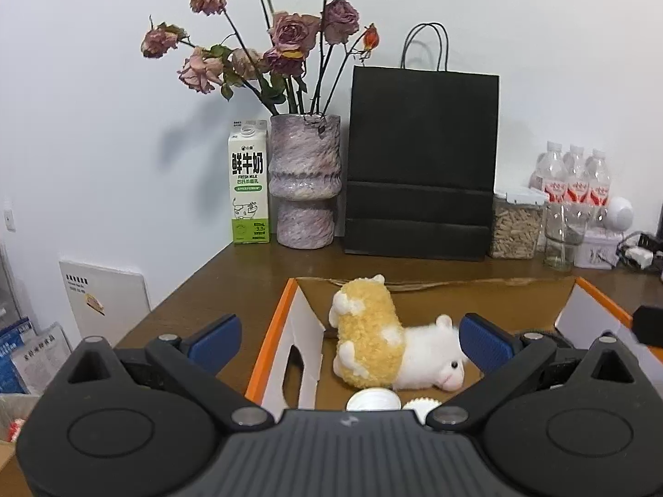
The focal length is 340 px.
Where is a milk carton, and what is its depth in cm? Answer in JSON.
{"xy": [248, 139], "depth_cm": 59.3}
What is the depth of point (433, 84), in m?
0.52
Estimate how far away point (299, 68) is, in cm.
47.2
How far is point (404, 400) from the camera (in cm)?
26.6
